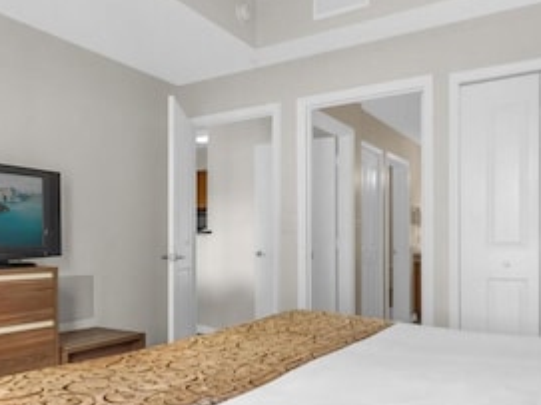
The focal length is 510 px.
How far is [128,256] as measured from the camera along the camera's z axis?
4034mm

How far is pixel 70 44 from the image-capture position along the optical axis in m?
3.75

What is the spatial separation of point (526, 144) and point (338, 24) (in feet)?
4.76

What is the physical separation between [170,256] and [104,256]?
32.9 inches

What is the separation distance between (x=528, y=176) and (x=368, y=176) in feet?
9.07

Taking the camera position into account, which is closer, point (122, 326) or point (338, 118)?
point (122, 326)

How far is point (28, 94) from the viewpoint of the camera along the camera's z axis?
3.43 metres

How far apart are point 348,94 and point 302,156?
22.6 inches

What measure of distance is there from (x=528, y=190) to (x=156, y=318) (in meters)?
2.96

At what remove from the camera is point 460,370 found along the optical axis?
1495 mm

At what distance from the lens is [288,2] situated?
3796mm

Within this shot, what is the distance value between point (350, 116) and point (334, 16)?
188cm

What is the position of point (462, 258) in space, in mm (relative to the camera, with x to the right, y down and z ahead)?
(1266, 383, 3353)

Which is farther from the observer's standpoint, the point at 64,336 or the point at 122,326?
the point at 122,326

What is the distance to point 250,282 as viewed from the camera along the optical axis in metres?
5.20

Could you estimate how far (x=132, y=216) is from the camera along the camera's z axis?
162 inches

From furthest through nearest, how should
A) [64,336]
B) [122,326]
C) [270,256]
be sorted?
1. [270,256]
2. [122,326]
3. [64,336]

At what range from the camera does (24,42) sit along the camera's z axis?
3.44m

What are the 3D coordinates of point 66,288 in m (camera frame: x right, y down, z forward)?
(-1.43, 0.62, 3.51)

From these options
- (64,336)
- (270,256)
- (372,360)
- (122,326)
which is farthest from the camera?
(270,256)

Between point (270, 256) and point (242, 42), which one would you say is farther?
point (270, 256)

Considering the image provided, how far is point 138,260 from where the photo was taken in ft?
13.5

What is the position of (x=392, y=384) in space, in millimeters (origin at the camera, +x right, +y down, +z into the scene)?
(333, 501, 1350)
